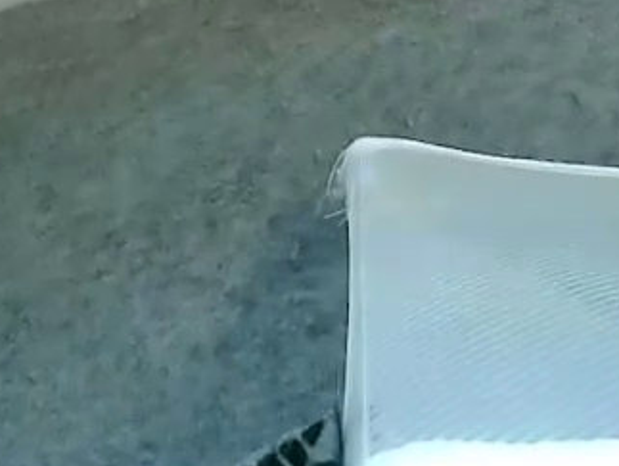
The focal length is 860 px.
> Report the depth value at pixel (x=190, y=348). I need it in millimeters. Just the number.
321
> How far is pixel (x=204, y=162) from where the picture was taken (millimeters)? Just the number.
393
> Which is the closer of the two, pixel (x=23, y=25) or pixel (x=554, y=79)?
pixel (x=554, y=79)
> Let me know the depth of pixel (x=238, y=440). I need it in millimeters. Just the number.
290
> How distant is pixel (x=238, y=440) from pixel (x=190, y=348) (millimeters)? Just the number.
46
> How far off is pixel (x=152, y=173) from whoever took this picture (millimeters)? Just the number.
396
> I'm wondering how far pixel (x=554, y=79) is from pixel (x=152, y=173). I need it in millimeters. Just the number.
182
